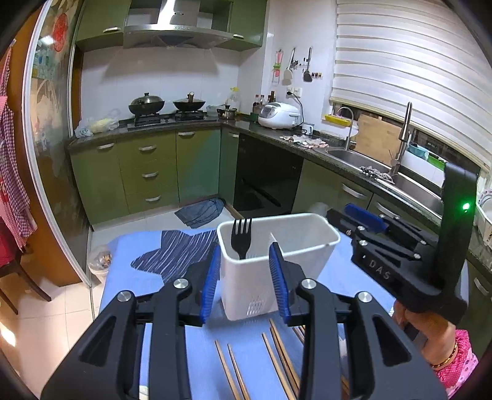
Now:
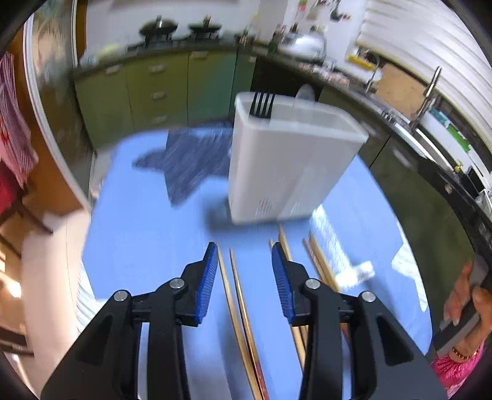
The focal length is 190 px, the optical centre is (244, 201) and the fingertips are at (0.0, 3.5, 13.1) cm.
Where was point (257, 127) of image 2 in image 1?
[238, 261]
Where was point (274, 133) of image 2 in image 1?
[253, 262]
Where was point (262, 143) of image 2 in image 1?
[244, 270]
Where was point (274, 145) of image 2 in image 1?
[255, 269]
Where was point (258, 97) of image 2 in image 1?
[237, 224]
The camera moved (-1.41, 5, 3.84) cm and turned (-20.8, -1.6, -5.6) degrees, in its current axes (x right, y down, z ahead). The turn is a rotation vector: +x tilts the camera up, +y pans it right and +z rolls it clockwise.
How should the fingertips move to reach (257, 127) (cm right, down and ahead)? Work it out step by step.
Same point in image 1: (238, 261)
Lens distortion: too large to triangulate
Depth by eye ≈ 14.0 cm
Right of the camera ≈ 1.0 cm
Down from the camera ≈ -5.8 cm
Offset = (right, down, depth) - fingertips = (1.0, -5.8, 14.0) - (0.0, 3.5, 13.1) = (1.0, -9.3, 0.9) cm
Between the fingers? no
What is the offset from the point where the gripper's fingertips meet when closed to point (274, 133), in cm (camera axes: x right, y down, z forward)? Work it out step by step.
Same point in image 1: (253, 262)
Lens distortion: too large to triangulate
Depth by eye ≈ 14.6 cm
Right of the camera ≈ 2.4 cm
Down from the camera ≈ -5.6 cm
Offset = (right, down, depth) - fingertips = (2.4, -5.6, 14.6) - (0.0, 3.5, 13.1) = (2.4, -9.1, 1.5) cm
Between the fingers? no
